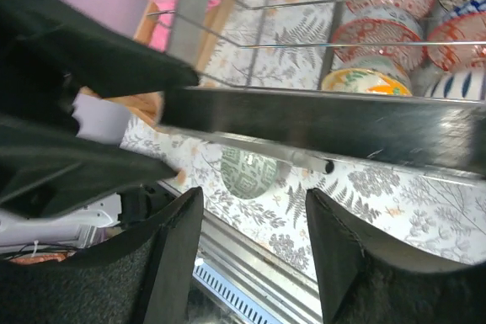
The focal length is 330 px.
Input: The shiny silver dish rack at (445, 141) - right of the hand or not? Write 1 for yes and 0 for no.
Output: 1
